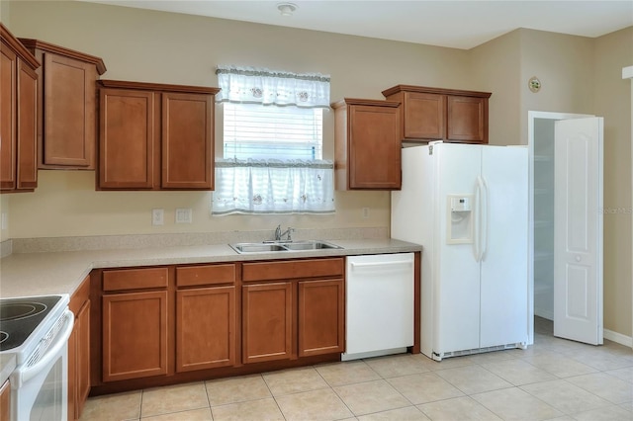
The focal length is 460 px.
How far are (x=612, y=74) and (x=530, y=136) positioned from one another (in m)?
0.93

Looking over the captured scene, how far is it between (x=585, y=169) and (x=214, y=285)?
3157mm

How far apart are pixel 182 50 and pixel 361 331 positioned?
259 cm

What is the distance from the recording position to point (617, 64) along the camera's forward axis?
3990 mm

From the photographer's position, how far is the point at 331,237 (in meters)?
4.02

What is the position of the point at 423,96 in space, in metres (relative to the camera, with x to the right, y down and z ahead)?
(0.93, -1.00, 4.00)

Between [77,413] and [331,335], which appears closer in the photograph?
[77,413]

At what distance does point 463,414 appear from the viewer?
270 centimetres

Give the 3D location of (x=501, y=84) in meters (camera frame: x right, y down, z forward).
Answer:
(1.69, -1.15, 4.18)

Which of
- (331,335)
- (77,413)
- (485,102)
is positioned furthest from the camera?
(485,102)

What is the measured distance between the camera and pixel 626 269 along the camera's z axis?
12.8 ft

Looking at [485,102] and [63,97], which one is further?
[485,102]

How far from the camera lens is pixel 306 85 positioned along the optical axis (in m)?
3.89

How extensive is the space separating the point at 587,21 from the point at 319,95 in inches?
90.0

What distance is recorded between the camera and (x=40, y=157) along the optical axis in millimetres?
2742

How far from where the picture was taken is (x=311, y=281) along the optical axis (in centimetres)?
336

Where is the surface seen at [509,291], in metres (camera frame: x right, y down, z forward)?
(1.57, 0.66, 3.73)

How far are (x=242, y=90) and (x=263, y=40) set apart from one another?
1.58ft

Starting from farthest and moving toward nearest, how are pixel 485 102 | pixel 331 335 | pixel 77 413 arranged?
pixel 485 102 > pixel 331 335 > pixel 77 413

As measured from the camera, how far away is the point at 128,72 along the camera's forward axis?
11.3 feet

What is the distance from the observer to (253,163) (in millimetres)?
3732

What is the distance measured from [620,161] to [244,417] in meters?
3.64

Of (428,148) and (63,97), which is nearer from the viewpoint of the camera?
(63,97)
